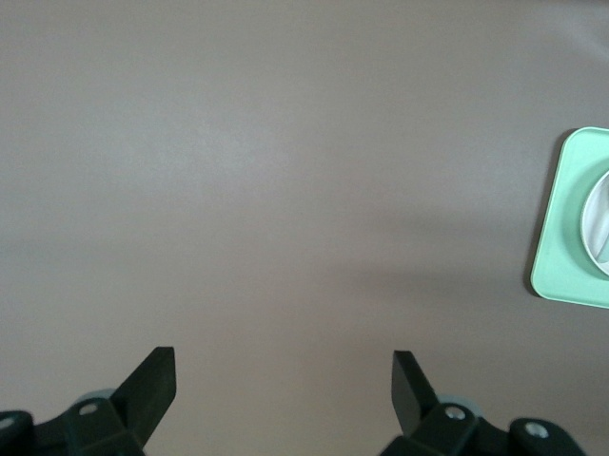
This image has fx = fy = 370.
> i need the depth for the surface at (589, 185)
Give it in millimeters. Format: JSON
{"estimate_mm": 555}
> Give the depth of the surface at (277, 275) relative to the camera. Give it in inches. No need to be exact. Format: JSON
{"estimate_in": 23}
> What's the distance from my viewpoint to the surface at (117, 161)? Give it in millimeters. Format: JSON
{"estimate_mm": 578}
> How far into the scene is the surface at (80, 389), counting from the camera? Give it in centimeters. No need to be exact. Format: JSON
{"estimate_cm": 63}
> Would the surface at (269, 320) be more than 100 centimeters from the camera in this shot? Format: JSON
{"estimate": false}
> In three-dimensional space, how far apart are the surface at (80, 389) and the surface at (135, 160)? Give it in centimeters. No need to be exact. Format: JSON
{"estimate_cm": 40}
